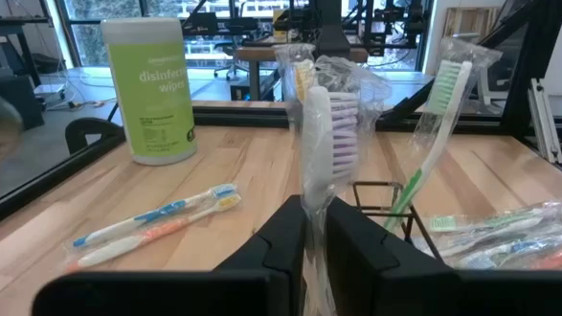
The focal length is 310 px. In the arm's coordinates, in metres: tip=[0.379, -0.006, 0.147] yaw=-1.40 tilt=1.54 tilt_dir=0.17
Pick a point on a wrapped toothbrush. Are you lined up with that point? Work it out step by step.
Wrapped toothbrush: at (319, 129)
Spot straight below the gripper: (315, 206)
Offset right in the image ≈ 0.001 m
Offset up in the image ≈ 0.003 m
Image right, in the arm's axes = (cos(yaw), sin(yaw)) = (cos(-1.40), sin(-1.40)) = (0.170, -0.985)
Image up, in the arm's axes = (-sin(yaw), cos(yaw)) = (0.985, 0.170)
Move = offset right × image right + offset up × image up = 0.001 × (0.170, -0.985) + 0.003 × (0.985, 0.170) = (0.003, 0.000) m
Goal = tip + move = (0.379, -0.006) + (0.003, 0.000) = (0.382, -0.006) m
Distance to move = √(0.003² + 0.000²) = 0.003 m
Lined up (within 0.02 m)? 0.003 < 0.02, so yes
